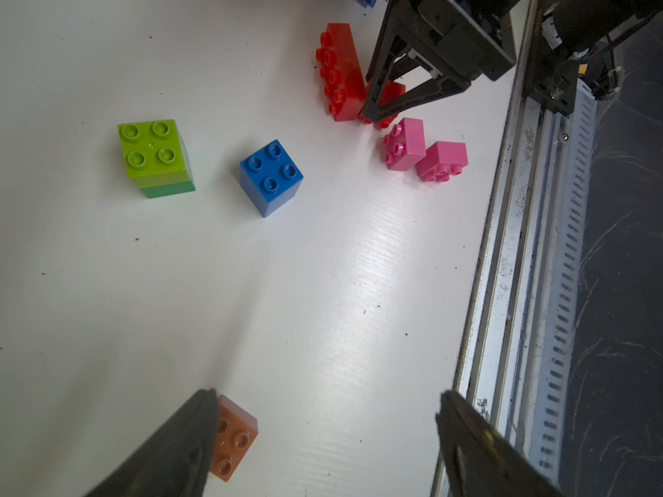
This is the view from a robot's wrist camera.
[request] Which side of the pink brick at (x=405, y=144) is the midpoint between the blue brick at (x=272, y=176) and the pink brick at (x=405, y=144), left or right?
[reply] left
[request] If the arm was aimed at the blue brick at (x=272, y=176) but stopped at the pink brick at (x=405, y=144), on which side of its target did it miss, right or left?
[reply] right
